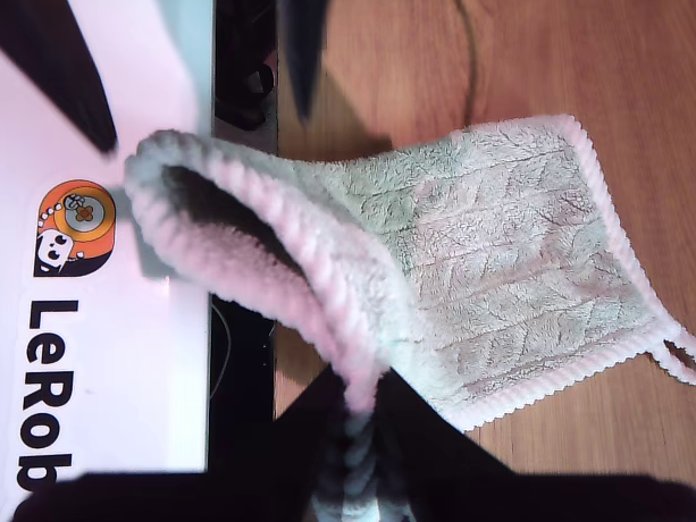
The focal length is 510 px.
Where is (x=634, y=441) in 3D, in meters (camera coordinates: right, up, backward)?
(0.149, -0.095, -0.268)

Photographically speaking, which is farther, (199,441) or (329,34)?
(329,34)

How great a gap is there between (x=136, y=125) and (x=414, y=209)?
0.148 meters

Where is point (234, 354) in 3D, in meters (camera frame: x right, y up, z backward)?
(-0.056, -0.046, -0.253)

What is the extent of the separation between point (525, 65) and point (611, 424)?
0.206 m

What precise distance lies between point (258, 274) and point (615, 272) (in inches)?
8.85

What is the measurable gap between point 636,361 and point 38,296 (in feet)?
0.997

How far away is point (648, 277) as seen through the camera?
288mm

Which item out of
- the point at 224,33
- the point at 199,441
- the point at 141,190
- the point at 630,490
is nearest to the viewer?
the point at 630,490

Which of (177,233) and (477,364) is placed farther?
(477,364)

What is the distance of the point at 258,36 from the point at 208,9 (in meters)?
0.030

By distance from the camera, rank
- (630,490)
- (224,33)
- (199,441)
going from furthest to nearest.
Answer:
(224,33)
(199,441)
(630,490)

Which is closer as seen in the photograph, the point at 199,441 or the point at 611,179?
the point at 199,441

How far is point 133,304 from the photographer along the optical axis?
0.813 ft

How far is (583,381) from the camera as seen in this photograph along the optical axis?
0.888 ft

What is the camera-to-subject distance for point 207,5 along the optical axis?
28.3 centimetres

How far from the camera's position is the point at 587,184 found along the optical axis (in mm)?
277

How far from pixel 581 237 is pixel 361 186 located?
0.125 m

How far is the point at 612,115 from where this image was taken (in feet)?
1.000

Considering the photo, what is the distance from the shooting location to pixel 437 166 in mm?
258

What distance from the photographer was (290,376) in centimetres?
25.2

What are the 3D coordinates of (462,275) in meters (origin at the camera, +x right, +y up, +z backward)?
(0.058, -0.007, -0.260)

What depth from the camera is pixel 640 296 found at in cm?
27.2
